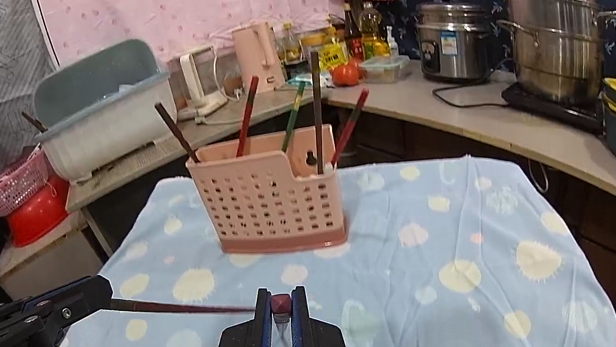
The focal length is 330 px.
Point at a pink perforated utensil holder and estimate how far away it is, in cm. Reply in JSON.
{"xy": [267, 201], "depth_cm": 40.7}
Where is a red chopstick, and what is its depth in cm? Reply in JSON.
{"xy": [255, 79], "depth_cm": 38.9}
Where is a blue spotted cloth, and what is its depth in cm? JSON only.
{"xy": [458, 275], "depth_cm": 32.6}
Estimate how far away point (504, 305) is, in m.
0.272
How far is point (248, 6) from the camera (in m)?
1.038
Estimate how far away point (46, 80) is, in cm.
67.7
